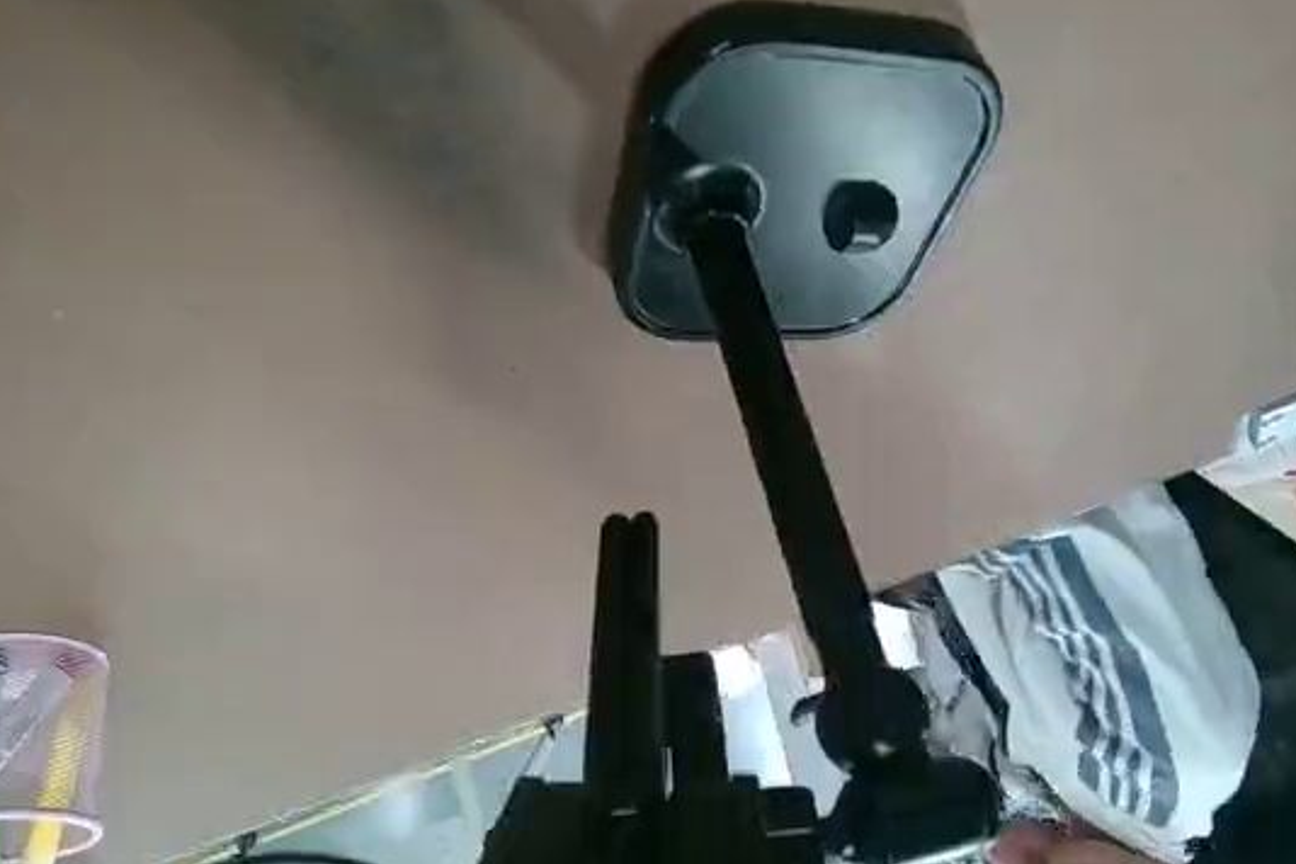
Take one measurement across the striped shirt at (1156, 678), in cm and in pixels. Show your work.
True size: about 22.3 cm
Edge pixels: (1004, 738), (1239, 646)
Apparent size = sqrt((1239 - 1004)^2 + (738 - 646)^2) = 252 px
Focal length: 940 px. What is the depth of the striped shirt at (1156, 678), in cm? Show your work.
Distance from the camera = focal length * true size / apparent size = 940 * 22.3 / 252 = 83.2 cm
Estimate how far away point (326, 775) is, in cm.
75.9
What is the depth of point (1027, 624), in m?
0.870
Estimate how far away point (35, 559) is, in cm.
42.4
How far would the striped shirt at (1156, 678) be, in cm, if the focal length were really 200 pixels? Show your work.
Distance from the camera = focal length * true size / apparent size = 200 * 22.3 / 252 = 17.7 cm
